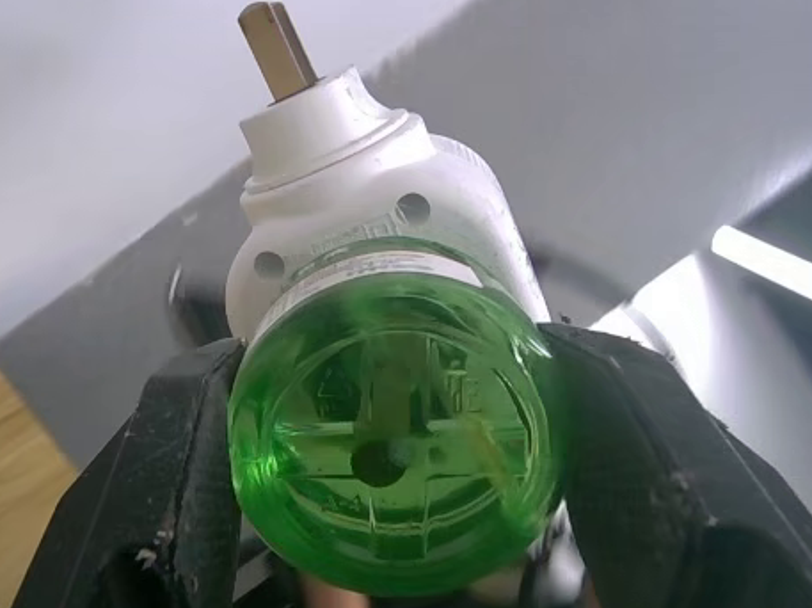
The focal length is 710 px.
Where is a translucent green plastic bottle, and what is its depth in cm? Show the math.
Pixel: (397, 404)
Edge pixels: (389, 242), (401, 594)
Apparent size = sqrt((401 - 389)**2 + (594 - 242)**2) = 352 px
True size ~ 4.5 cm
Depth = focal length * true size / apparent size = 710 * 4.5 / 352 = 9.1 cm
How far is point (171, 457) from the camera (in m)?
0.070
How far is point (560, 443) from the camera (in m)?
0.084
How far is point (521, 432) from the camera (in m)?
0.083
